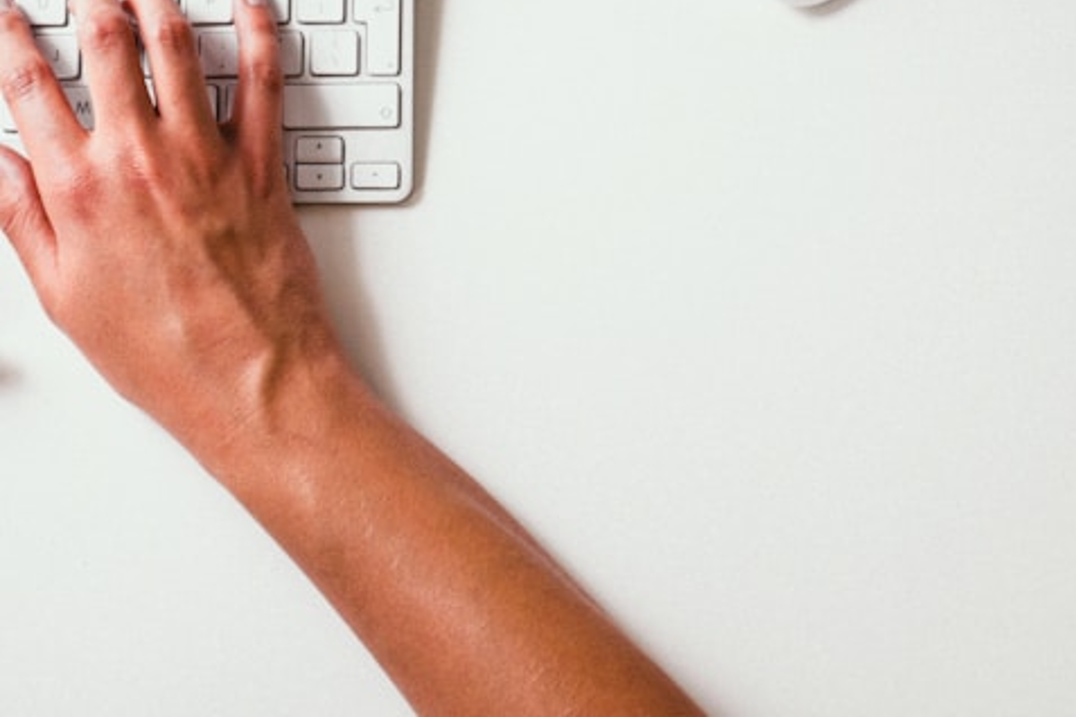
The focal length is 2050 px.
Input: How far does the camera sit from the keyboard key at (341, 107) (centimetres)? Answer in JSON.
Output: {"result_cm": 71.0}
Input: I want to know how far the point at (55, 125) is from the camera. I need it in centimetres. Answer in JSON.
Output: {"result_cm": 69.3}
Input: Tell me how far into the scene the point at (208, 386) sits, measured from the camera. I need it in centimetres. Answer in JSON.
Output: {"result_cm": 69.0}
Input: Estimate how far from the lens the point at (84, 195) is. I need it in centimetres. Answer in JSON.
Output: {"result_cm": 69.3}
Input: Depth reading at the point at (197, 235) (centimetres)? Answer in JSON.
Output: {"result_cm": 69.8}
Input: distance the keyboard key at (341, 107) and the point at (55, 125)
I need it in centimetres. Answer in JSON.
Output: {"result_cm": 9.6}
